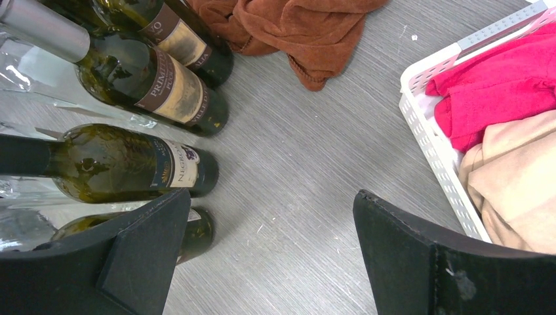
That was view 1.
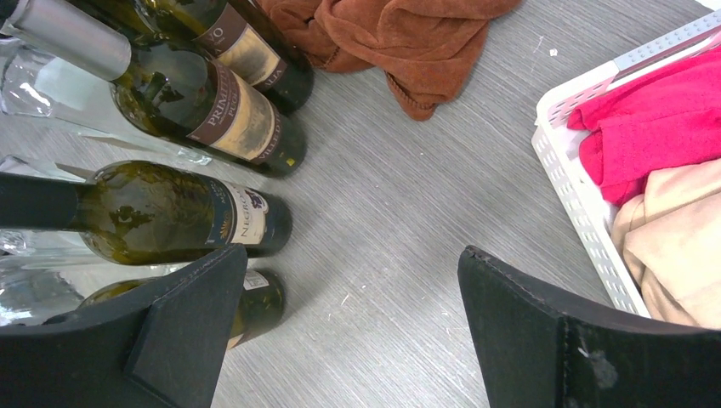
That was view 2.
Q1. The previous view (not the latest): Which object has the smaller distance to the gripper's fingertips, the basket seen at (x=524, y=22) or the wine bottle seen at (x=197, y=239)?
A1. wine bottle

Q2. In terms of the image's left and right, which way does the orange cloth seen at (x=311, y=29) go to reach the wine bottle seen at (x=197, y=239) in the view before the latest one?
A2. left

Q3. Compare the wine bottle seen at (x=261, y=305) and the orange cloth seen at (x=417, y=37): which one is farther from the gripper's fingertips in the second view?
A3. orange cloth

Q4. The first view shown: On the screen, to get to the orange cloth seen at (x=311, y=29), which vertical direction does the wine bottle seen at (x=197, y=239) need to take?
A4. up

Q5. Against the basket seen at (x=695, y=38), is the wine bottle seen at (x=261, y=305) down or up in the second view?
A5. down

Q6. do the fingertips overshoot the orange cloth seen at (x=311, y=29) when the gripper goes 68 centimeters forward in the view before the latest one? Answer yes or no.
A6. Yes.

